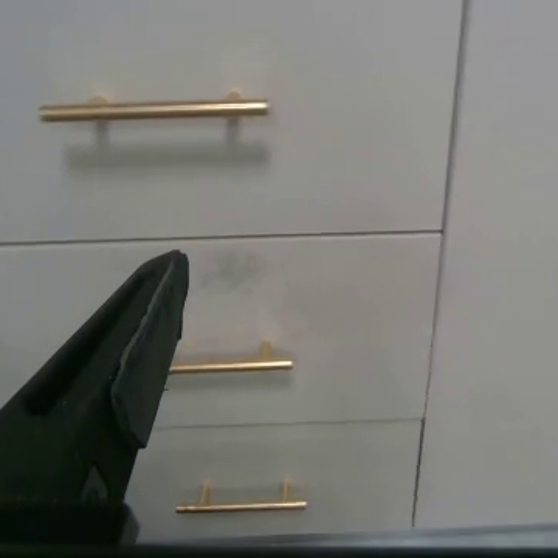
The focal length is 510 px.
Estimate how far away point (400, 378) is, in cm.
53.1
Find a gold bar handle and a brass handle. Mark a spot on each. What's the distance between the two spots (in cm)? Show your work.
Gold bar handle: pixel (264, 363), depth ≈ 48.4 cm
Brass handle: pixel (233, 107), depth ≈ 34.1 cm
Gap in the image plane ≈ 19.6 cm
Depth gap = 48.4 − 34.1 = 14.3 cm
Straight-line distance = √(gap in the image plane² + depth gap²) = √(19.6² + 14.3²) = 24.3 cm
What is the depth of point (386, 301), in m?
0.467
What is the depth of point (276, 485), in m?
0.640
